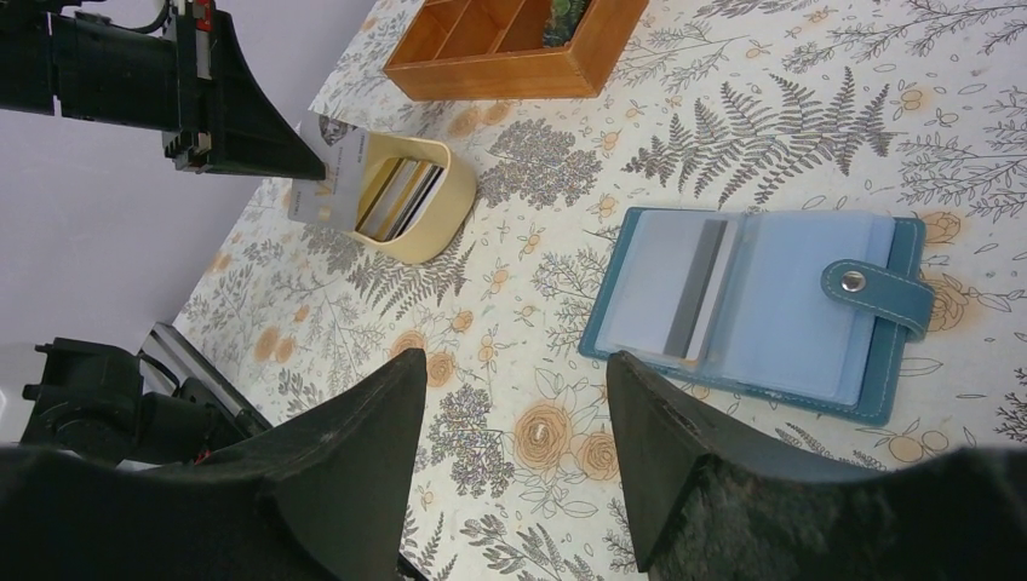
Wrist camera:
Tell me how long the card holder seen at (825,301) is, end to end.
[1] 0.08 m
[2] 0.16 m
[2] 0.16 m
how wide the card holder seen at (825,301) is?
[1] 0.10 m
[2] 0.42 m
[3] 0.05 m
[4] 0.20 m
[1] 0.10 m
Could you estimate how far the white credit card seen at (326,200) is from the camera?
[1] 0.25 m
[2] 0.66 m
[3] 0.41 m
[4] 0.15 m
[3] 0.41 m
